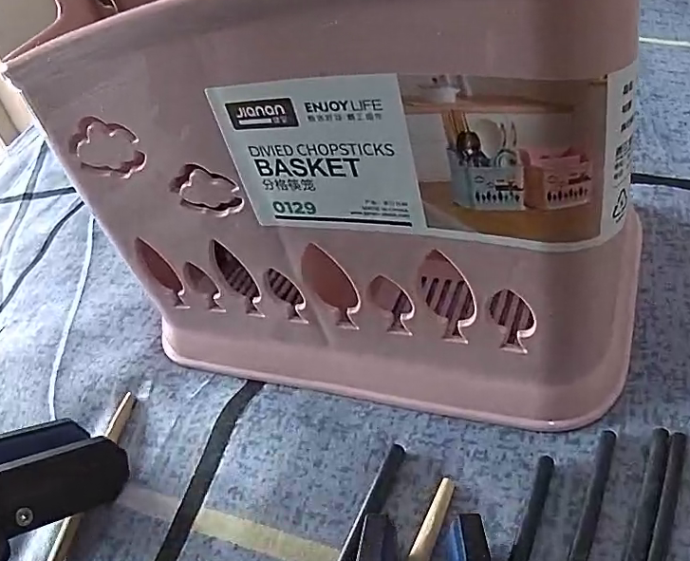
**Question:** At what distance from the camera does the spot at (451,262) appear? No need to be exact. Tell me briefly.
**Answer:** The depth is 12 cm.

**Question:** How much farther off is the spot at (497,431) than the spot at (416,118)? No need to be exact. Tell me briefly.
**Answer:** 4 cm more distance.

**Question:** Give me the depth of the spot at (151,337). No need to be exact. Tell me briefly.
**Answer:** Estimated at 20 cm.

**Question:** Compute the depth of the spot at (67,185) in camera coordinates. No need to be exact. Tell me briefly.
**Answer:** 33 cm.

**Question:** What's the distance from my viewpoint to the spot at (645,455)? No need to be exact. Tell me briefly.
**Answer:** It's about 12 cm away.

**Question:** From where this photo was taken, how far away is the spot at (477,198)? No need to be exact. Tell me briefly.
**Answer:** Roughly 10 cm.

